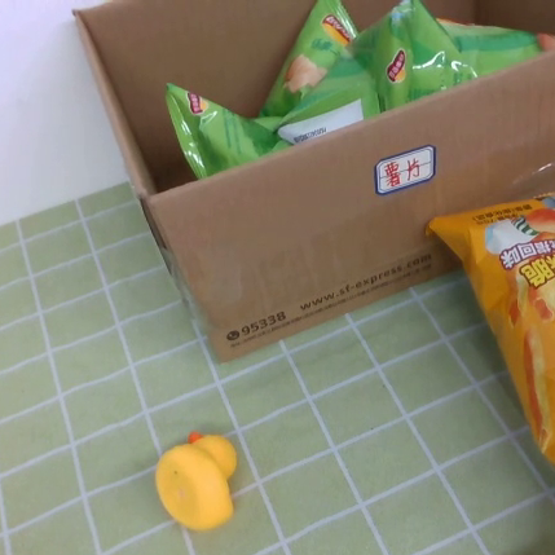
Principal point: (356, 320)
Input: Determine the vector, in cm, from the camera's origin to the yellow rubber duck, with components along x right, y down, z forward.
Output: (-8.7, 8.2, 42.5)
